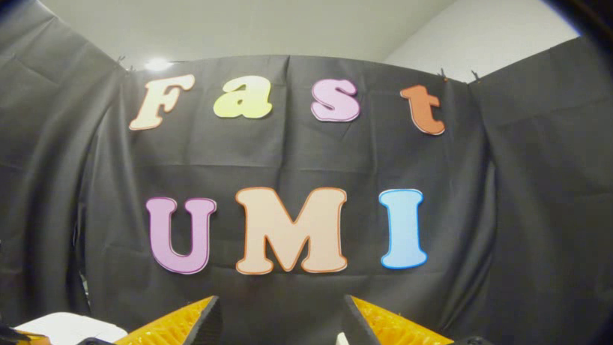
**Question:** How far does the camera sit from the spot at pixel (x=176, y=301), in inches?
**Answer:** Maybe 24.6 in.

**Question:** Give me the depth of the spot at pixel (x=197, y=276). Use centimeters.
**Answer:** I'd estimate 67.6 cm.

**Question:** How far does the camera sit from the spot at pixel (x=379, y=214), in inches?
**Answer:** Close to 31.7 in.

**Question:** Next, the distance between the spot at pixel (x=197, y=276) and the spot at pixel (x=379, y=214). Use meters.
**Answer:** Straight line: 0.676 m.

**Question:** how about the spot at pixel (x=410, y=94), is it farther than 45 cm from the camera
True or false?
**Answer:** true

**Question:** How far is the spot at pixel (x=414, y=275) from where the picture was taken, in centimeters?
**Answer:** It's about 70.1 cm away.

